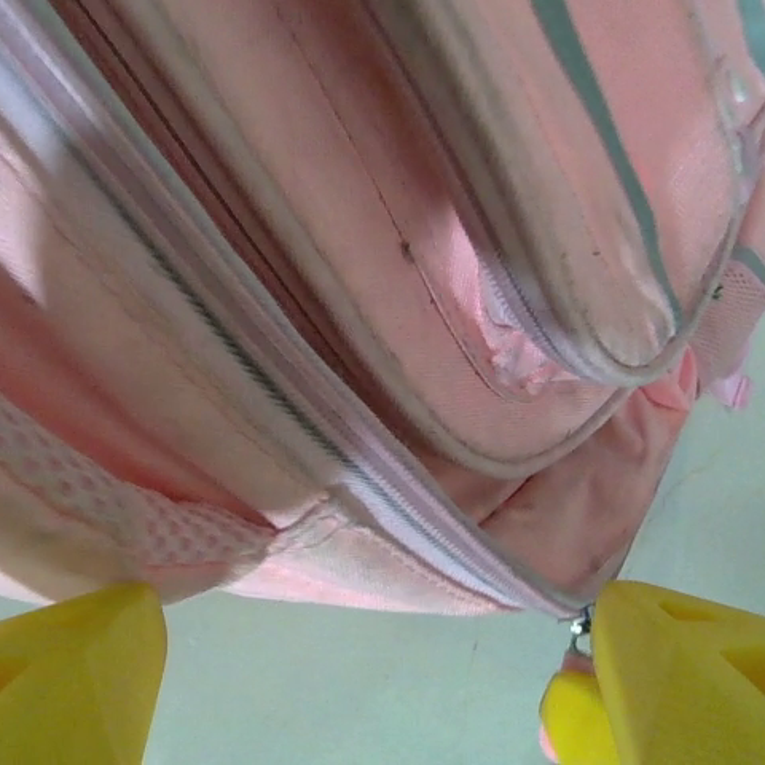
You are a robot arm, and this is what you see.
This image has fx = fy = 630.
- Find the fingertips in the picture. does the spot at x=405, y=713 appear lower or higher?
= lower
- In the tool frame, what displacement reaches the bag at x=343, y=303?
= 0.006 meters left; 0.035 meters up; 0.040 meters forward
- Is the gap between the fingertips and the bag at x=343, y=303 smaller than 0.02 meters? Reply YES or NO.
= NO
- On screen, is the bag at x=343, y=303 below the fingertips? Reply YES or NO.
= NO
